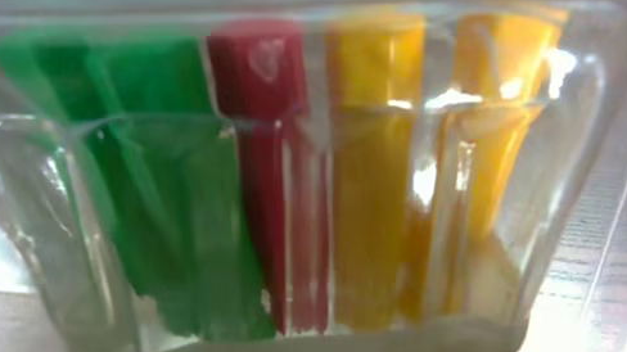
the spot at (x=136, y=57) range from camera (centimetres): 18.1
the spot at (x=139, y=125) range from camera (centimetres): 18.8
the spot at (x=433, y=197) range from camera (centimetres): 20.4
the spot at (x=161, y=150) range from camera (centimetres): 19.1
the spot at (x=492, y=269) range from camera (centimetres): 21.6
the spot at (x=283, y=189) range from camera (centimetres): 19.8
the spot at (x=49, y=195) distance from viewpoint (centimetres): 20.0
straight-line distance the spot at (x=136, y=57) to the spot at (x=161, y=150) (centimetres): 4.3
